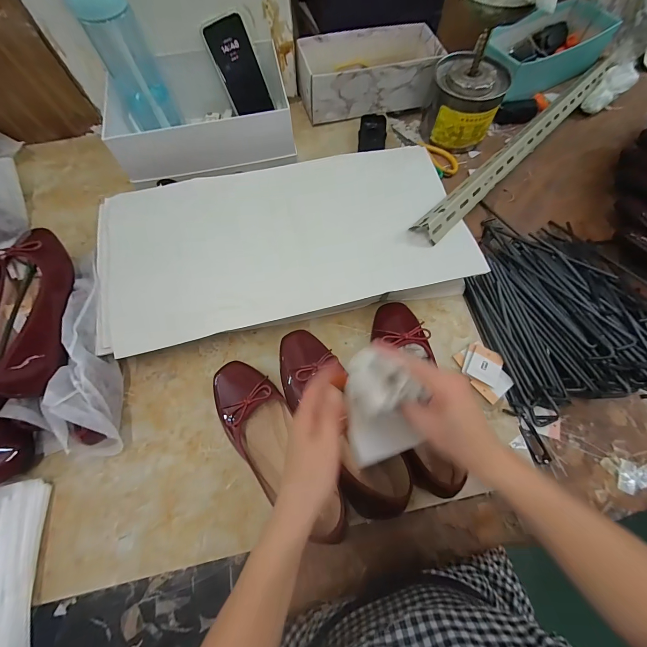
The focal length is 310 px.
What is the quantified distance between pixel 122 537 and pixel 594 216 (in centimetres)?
93.7

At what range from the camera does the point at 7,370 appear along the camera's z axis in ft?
1.163

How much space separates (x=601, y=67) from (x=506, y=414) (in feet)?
2.651

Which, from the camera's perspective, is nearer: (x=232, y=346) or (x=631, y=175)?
(x=232, y=346)

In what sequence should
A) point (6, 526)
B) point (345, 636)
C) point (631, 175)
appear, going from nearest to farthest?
point (345, 636) → point (6, 526) → point (631, 175)

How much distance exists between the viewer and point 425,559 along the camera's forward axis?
373 millimetres

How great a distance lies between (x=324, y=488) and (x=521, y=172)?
0.683 m

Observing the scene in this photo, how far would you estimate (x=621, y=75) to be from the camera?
61.7 cm

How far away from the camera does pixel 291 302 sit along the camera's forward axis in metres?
0.494

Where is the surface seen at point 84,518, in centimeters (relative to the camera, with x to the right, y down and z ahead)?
(-31.0, 25.3, 39.8)

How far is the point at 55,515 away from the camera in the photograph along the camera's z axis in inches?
15.72

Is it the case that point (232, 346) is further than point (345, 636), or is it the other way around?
point (232, 346)

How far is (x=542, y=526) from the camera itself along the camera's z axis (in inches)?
10.71

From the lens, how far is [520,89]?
63.5 centimetres

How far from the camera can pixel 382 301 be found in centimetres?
48.2

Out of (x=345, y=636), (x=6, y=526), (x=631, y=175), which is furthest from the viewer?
(x=631, y=175)

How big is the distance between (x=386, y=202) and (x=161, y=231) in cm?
36.5

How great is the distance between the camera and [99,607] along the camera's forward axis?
1.218 feet

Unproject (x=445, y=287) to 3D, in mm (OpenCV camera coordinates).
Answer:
(199, -59, 499)

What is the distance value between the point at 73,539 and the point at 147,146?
0.595m

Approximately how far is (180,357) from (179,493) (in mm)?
184

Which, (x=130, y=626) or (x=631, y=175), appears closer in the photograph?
(x=130, y=626)

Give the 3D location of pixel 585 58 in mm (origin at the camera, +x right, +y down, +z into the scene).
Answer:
(576, -582, 674)
